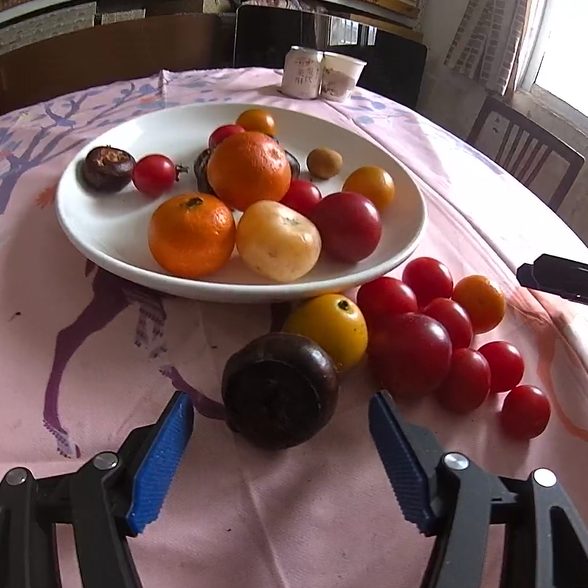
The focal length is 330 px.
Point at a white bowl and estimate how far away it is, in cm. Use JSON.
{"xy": [106, 228], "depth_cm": 17.6}
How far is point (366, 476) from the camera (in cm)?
12.1
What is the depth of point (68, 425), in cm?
11.4
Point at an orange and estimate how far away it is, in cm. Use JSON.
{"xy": [192, 228], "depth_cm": 13.9}
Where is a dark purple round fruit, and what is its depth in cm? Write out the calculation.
Position in the image: (280, 383)
Opposite edges: (221, 391), (337, 391)
Span in the image = 337 - 221 = 116 px
True span ~ 4.2 cm
Depth = focal length * true span / span in the image = 330 * 4.2 / 116 = 11.9 cm
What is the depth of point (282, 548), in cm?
9.8
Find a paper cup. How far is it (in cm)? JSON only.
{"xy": [342, 70], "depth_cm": 42.1}
